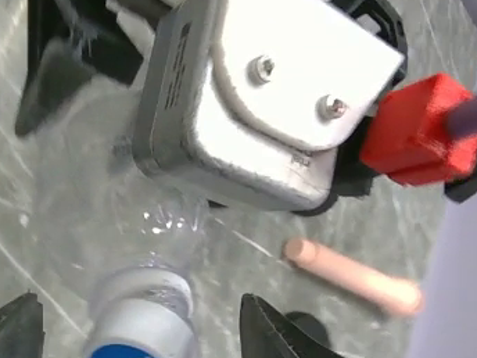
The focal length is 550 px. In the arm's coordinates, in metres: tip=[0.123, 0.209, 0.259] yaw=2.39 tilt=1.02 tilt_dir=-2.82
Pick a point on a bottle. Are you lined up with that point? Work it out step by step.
Bottle: at (118, 232)
Going straight down, the gripper lands at: (138, 310)
Gap right in the image ~ 0.006 m, ignoring height (the point only appears left of the landing spot because of the viewpoint)
Gap up in the image ~ 0.021 m
Image right, in the arm's axes = (cos(yaw), sin(yaw)) = (cos(2.39), sin(2.39)) = (-0.731, 0.683)
Image up, in the arm's axes = (-sin(yaw), cos(yaw)) = (-0.683, -0.731)
Move = gap right * image right + gap up * image up = 0.006 * (-0.731, 0.683) + 0.021 * (-0.683, -0.731) = (-0.019, -0.011) m
Goal = tip + move = (0.123, 0.209) + (-0.019, -0.011) = (0.104, 0.198) m
Length of the move = sqrt((-0.019)**2 + (-0.011)**2) = 0.022 m
Lined up (within 0.02 m)? 0.022 >= 0.02, so no
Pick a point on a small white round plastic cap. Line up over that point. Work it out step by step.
Small white round plastic cap: at (140, 350)
Going straight down, the gripper lands at: (138, 310)
Gap right in the image ~ -0.004 m
Gap up in the image ~ -0.009 m
Image right, in the arm's axes = (cos(yaw), sin(yaw)) = (cos(2.39), sin(2.39)) = (-0.731, 0.683)
Image up, in the arm's axes = (-sin(yaw), cos(yaw)) = (-0.683, -0.731)
Move = gap right * image right + gap up * image up = -0.004 * (-0.731, 0.683) + (-0.009) * (-0.683, -0.731) = (0.009, 0.004) m
Goal = tip + move = (0.123, 0.209) + (0.009, 0.004) = (0.132, 0.213) m
Length of the move = sqrt(0.009**2 + 0.004**2) = 0.010 m
Lined up to begin with (within 0.02 m)? 0.010 < 0.02, so yes
